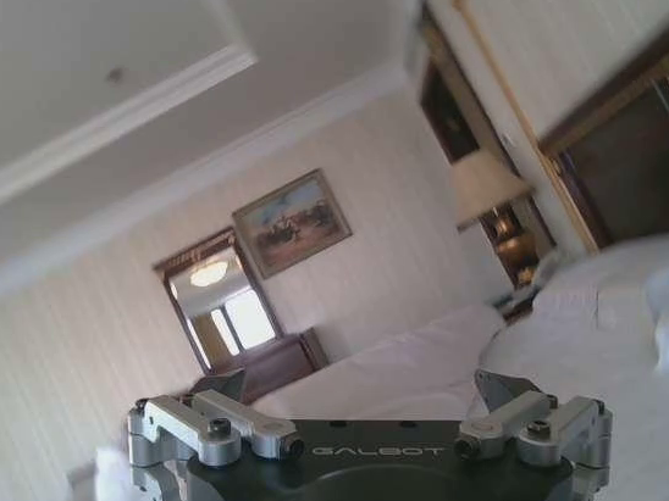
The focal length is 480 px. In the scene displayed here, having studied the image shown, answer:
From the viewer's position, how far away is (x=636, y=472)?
1.970ft

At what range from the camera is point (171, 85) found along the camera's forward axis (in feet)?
9.514

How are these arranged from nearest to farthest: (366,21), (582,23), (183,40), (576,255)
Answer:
(582,23) < (576,255) < (183,40) < (366,21)

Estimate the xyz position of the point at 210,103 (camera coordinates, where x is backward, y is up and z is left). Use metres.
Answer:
(-3.125, 0.950, 0.796)

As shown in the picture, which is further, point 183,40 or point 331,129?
point 331,129

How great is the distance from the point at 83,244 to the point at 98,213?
31.9 centimetres

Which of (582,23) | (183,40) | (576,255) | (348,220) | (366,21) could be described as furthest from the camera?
(348,220)

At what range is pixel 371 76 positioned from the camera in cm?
379.6

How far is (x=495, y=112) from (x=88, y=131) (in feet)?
7.710

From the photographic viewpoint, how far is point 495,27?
80.00 inches

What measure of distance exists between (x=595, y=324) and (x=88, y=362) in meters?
3.816

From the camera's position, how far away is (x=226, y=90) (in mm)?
3072

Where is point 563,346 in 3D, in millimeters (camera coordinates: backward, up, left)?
(-1235, -253, -600)

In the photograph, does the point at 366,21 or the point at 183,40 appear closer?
the point at 183,40

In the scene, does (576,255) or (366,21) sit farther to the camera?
(366,21)

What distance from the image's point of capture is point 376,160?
3790 millimetres

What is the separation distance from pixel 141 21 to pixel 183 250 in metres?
1.838

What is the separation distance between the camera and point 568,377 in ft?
3.348

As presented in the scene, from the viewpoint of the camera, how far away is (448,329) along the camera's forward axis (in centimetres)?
123.8

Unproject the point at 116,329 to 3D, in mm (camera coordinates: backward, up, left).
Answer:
(-3865, -646, 1765)

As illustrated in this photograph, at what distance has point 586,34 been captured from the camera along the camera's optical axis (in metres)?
1.491

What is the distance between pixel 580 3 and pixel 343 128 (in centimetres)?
248.0

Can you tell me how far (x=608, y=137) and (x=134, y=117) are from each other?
8.374 ft
